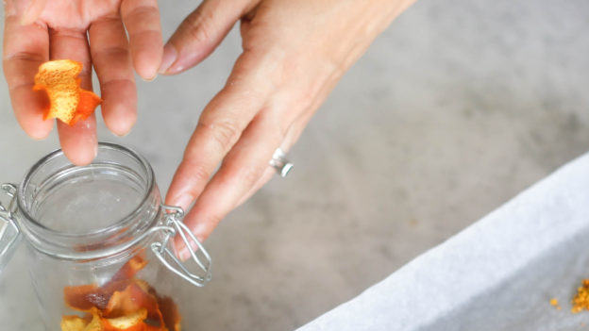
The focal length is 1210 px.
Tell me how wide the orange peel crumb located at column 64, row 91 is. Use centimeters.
My estimate is 3.1 centimeters.
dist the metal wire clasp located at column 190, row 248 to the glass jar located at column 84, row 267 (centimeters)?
Somewhere around 5.8 centimeters.
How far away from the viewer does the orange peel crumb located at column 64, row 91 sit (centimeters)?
63.0 centimeters, roughly.
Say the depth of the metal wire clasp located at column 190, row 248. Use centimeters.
66.0 centimeters or so.
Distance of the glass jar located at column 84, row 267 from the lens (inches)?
Its depth is about 25.5 inches.
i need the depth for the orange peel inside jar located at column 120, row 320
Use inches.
Roughly 25.7 inches from the viewpoint.
